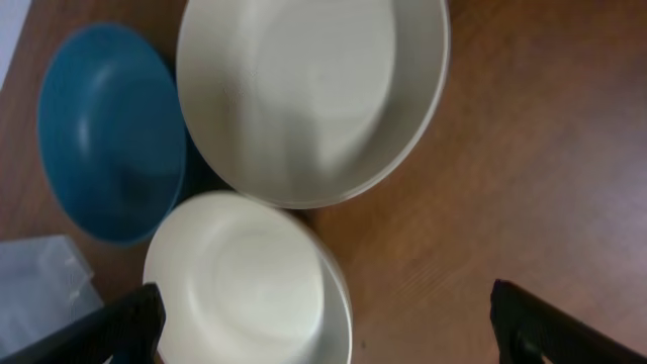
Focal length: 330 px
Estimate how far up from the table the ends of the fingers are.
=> 16.8 centimeters
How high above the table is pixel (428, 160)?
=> 0.0 centimeters
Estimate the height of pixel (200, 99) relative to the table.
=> 3.8 centimeters
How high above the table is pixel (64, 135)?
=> 3.6 centimeters
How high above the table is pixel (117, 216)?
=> 2.3 centimeters
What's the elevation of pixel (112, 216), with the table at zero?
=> 2.5 centimeters
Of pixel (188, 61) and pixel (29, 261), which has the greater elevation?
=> pixel (188, 61)
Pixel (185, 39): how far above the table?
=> 4.8 centimeters
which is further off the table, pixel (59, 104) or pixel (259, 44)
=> pixel (59, 104)
